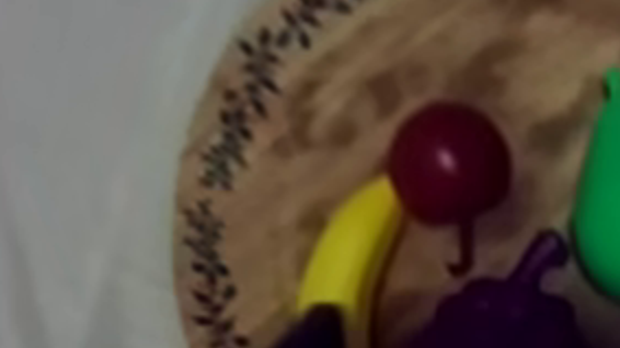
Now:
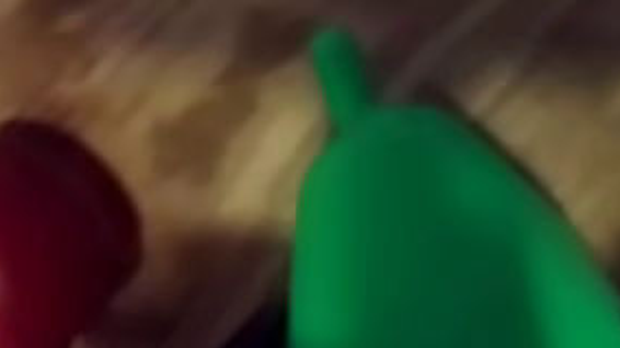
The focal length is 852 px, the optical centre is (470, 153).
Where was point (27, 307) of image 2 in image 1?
[477, 168]
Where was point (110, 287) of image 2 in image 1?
[504, 187]
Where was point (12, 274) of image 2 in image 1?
[475, 150]
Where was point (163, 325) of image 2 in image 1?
[513, 230]
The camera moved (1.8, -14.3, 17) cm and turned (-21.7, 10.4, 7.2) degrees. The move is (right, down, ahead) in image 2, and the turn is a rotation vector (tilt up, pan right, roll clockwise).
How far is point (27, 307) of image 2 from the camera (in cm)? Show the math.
Match in image 1: (477, 168)
Lens distortion: too large to triangulate
Estimated depth: about 14.0 cm
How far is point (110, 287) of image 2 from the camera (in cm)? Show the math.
Match in image 1: (504, 187)
Lens distortion: too large to triangulate
Estimated depth: about 16.2 cm
